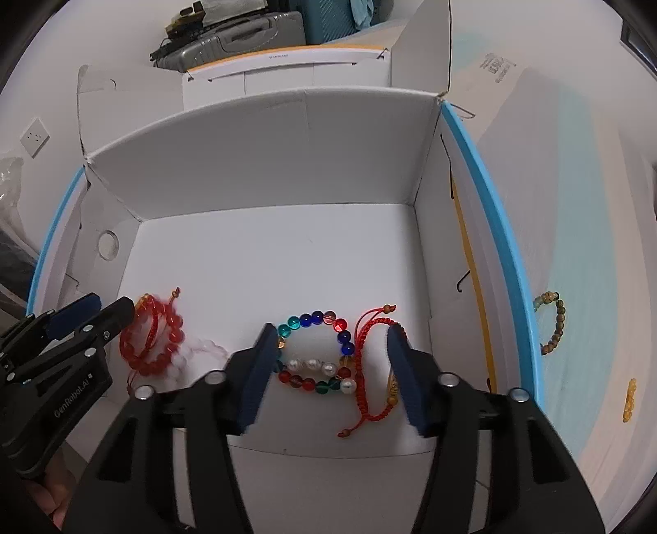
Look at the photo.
Prompt: What distance separates the spot at pixel <241, 414> from the camera in cm? Format: JSON
Response: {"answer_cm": 6.4}

Prompt: What distance separates the spot at pixel <291, 394> from the camera in cm? Format: JSON
Response: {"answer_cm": 16.8}

Prompt: What distance separates the spot at pixel <333, 401> from the camera in cm? Format: JSON
Response: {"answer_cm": 16.5}

Prompt: What distance separates the spot at pixel <370, 102> from the camera in cm? Format: JSON
Response: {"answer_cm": 14.1}

Prompt: What distance separates the spot at pixel <224, 293> from the camera in cm? Format: JSON
Response: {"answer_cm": 20.5}

Prompt: What distance separates the spot at pixel <358, 460> from the camera in cm? Format: JSON
Response: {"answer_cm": 14.7}

Prompt: What distance separates the spot at pixel <224, 293> from the spot at pixel <241, 414> in cm? Format: JSON
Response: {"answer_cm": 15.8}

